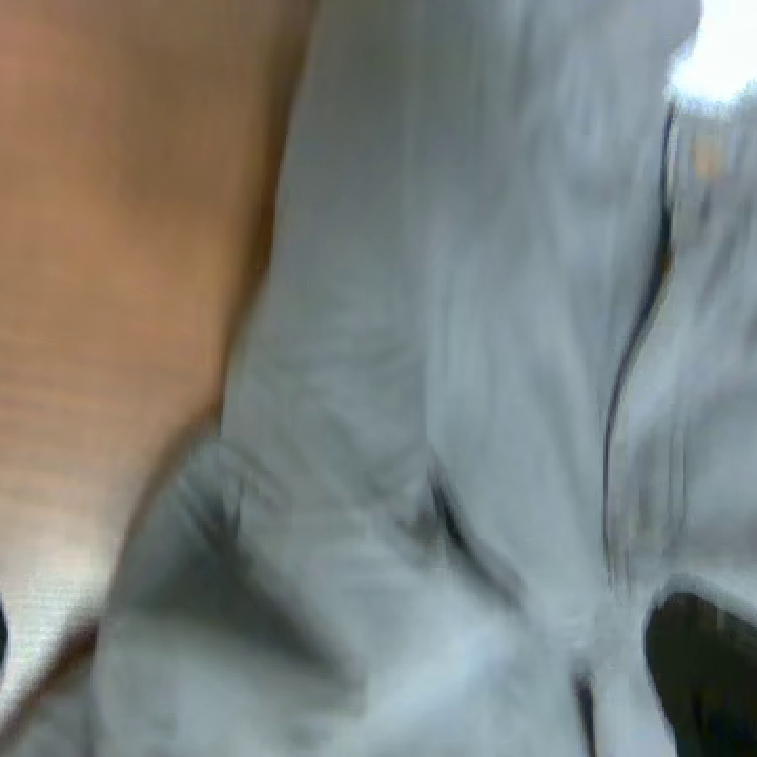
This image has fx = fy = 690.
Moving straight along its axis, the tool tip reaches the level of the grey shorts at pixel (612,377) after 209 millimeters.
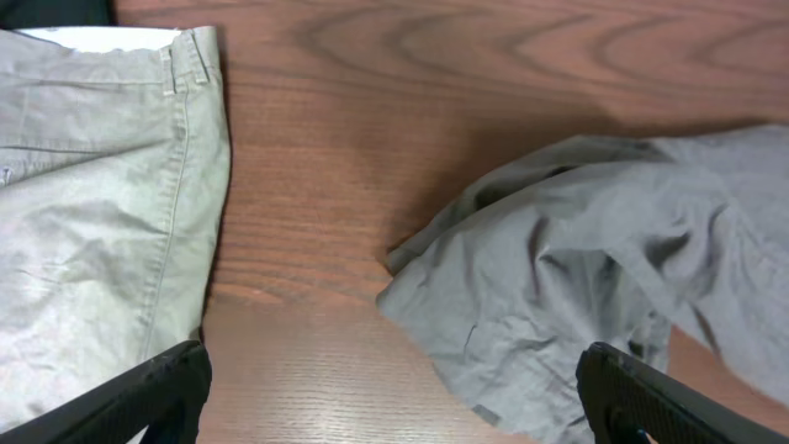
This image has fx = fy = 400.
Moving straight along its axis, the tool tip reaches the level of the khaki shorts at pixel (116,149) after 258 millimeters.
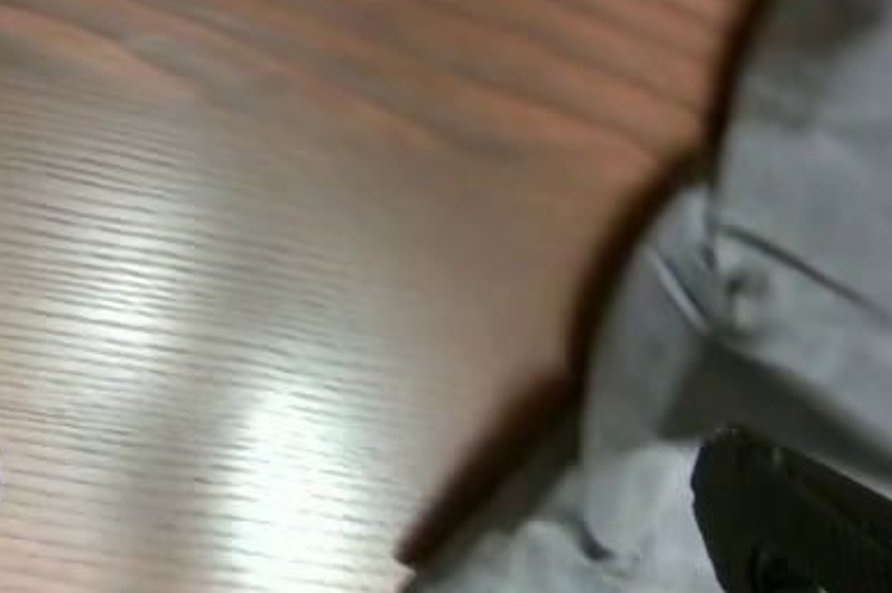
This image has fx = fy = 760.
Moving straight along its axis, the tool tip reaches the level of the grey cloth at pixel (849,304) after 125 millimeters.
